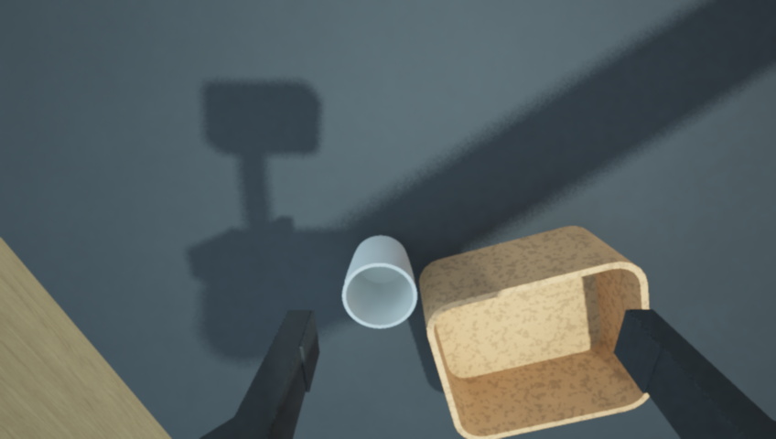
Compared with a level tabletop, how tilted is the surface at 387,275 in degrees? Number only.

0

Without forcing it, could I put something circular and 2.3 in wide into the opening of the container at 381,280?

No

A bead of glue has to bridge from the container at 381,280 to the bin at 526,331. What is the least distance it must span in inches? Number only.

0.4

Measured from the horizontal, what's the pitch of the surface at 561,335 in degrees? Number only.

0

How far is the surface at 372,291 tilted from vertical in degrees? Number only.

5

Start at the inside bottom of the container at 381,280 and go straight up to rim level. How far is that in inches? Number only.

1.8

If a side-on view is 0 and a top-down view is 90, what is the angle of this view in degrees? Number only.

70

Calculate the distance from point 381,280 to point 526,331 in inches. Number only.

4.7

